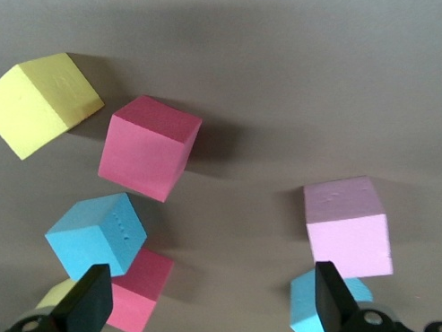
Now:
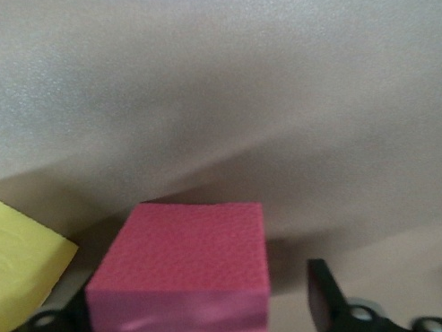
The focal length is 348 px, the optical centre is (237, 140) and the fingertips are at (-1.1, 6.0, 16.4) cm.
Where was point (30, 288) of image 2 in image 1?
[81, 110]
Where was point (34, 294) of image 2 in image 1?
[82, 114]
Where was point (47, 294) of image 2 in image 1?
[86, 116]
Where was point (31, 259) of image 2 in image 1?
[83, 98]
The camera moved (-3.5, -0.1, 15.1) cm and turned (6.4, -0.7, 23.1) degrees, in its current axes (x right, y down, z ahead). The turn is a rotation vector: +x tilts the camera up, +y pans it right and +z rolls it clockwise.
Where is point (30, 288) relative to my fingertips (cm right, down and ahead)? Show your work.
Same point in image 1: (81, 110)
Lens distortion: small
Without the rotation = (81, 110) rotated by (-6.4, 0.7, -23.1) degrees = (93, 211)
Parallax in y = 211 − 288 = -77 px
Pixels from centre = 211 − 140 = 71 px
Depth = (focal length × move down − pixels from centre × move ahead) ÷ parallax = (348 × (-0.1) − 71 × 15.1) ÷ (-77) = (-34.8 − 1072.1) ÷ (-77) = -1106.9 ÷ (-77) = 14.4 cm
Right of the camera ≈ -8.7 cm
Down from the camera ≈ 6.2 cm
From the fingertips = (right, down, depth) − fingertips = (-8.7, 6.2, 14.4) − (-1.1, 6.0, 16.4) = (-7.6, 0.2, -2.0) cm
Between the fingers? no
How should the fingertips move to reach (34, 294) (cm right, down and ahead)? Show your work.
Same point in image 1: (82, 114)
Lens distortion: small
Without the rotation = (82, 114) rotated by (-6.4, 0.7, -23.1) degrees = (96, 214)
Parallax in y = 214 − 294 = -80 px
Pixels from centre = 214 − 140 = 74 px
Depth = (focal length × move down − pixels from centre × move ahead) ÷ parallax = (348 × (-0.1) − 74 × 15.1) ÷ (-80) = (-34.8 − 1117.4) ÷ (-80) = -1152.2 ÷ (-80) = 14.4 cm
Right of the camera ≈ -8.5 cm
Down from the camera ≈ 6.5 cm
From the fingertips = (right, down, depth) − fingertips = (-8.5, 6.5, 14.4) − (-1.1, 6.0, 16.4) = (-7.4, 0.5, -2.0) cm
Between the fingers? no
